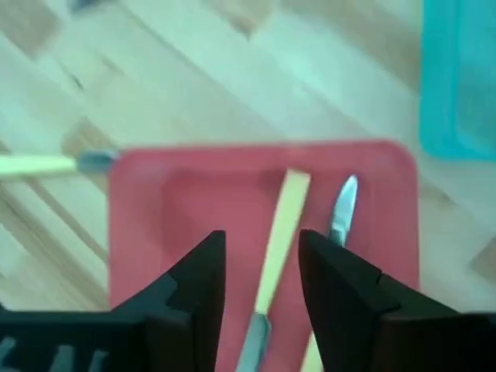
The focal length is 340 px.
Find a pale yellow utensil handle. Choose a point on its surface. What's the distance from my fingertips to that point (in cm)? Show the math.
Where the fingertips would meet: pixel (262, 245), depth ≈ 10.9 cm
Pale yellow utensil handle: pixel (296, 181), depth ≈ 24.6 cm
Ahead = object depth − fingertip depth = 24.6 − 10.9 = 13.7 cm
Right of the fingertips ≈ 3.8 cm
Down from the fingertips ≈ -2.4 cm
Straight-line distance = √(ahead² + right² + down²) = √(13.7² + 3.8² + (-2.4)²) = 14.4 cm
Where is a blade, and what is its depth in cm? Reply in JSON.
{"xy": [344, 206], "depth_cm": 24.7}
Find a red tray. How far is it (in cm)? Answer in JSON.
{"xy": [188, 191], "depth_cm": 27.3}
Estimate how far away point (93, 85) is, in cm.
29.1
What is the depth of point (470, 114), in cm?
23.8
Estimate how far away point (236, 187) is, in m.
0.266
